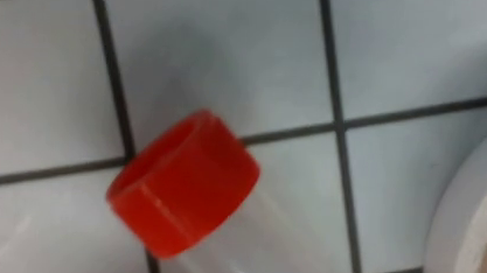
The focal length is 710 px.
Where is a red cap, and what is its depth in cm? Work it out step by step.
Pixel: (189, 181)
Edges: (133, 230), (236, 139)
Span in the image = sqrt((236 - 133)^2 + (230 - 139)^2) = 137 px
Real span: about 2.8 cm
Distance from the camera = focal length * real span / span in the image = 710 * 2.8 / 137 = 14.5 cm
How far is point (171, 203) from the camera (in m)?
0.135
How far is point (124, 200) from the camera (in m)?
0.138
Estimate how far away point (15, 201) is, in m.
0.167
